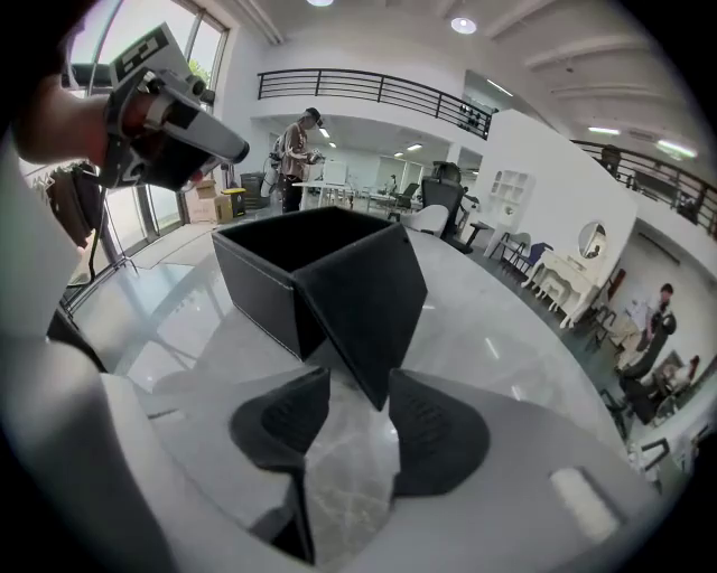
**Question:** Relative to the camera, is the surface at <216, 306> nearer than the lid seen at <370, 292>? Write 1 for yes and 0 for no.
**Answer:** 0

**Question:** Is it more than 11 cm from the camera to the surface at <308, 363>? Write 1 for yes and 0 for no.
**Answer:** 1

**Question:** ok so the surface at <482, 369> and the surface at <491, 344>, which one is further away from the camera in this shot
**Answer:** The surface at <491, 344>.

**Question:** Depth ordering question: the surface at <323, 343> in front of the surface at <487, 161> relative to the camera? Write 1 for yes and 0 for no.
**Answer:** 1

**Question:** Between the lid seen at <370, 292> and the surface at <248, 160>, what's the distance?
**Answer:** 543.1 cm.

**Question:** How far off is the surface at <308, 363> from the surface at <323, 343>?
**Answer:** 2.7 cm.

